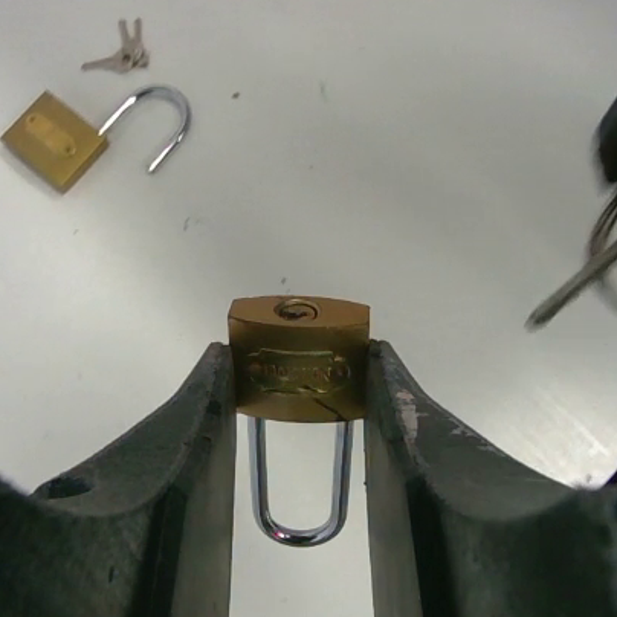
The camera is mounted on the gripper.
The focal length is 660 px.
(1) how wide the brass padlock-like block located at x=300, y=335 is?
Solution: The width across the brass padlock-like block located at x=300, y=335 works out to 2.8 centimeters.
(2) In this picture, how far from the camera is the small padlock located at x=52, y=139?
Solution: Seen from the camera, the small padlock located at x=52, y=139 lies at a depth of 47.5 centimeters.
(3) What is the distance between the camera and the brass padlock-like block located at x=300, y=335?
Solution: The distance from the camera to the brass padlock-like block located at x=300, y=335 is 13.6 centimeters.
